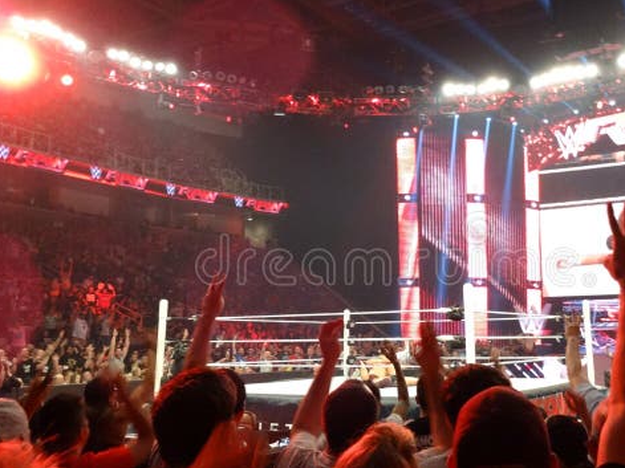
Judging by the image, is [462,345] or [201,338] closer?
[201,338]

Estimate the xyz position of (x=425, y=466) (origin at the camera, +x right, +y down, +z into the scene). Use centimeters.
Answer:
(38, 77, 207)

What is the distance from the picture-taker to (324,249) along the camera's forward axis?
64.5ft

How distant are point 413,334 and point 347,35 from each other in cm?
849

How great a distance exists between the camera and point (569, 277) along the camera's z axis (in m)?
14.7

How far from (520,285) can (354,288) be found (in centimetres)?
503

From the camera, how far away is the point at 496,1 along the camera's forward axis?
1530cm

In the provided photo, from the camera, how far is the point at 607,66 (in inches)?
493

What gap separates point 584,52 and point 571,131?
4350 mm

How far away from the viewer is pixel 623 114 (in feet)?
47.5

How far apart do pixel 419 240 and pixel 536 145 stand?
12.7 feet

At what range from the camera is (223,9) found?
51.2 ft

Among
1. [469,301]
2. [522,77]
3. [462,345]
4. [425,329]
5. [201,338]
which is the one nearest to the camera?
[425,329]

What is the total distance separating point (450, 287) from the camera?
1585 centimetres

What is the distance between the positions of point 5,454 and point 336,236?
18306 mm

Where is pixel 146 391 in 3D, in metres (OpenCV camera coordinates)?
(-1.00, 0.97, 4.07)

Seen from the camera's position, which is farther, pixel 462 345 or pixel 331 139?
pixel 331 139

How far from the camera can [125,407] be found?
299 cm

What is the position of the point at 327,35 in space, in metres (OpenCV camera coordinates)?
(0.45, -5.52, 17.96)

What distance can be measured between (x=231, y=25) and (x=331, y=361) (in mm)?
13566

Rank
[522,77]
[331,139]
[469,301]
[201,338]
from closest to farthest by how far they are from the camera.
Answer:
[201,338]
[469,301]
[522,77]
[331,139]

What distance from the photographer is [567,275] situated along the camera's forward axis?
14.8m

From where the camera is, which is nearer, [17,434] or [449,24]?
[17,434]
